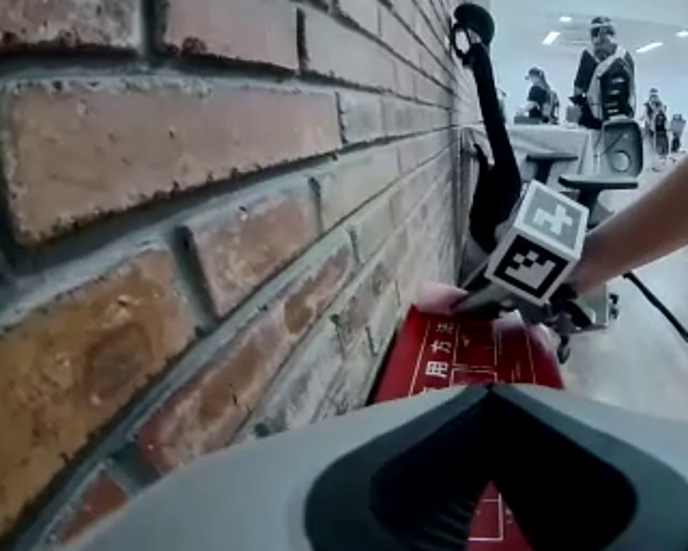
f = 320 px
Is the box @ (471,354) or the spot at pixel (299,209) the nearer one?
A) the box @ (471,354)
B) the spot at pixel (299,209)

B)

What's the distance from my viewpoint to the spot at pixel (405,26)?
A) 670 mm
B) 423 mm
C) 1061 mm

B)

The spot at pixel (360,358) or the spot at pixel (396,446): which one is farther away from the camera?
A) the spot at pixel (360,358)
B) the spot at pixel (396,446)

A)

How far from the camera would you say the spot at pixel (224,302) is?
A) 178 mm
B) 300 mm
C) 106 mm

A)

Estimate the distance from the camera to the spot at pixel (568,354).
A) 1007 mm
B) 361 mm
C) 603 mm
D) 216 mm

A)

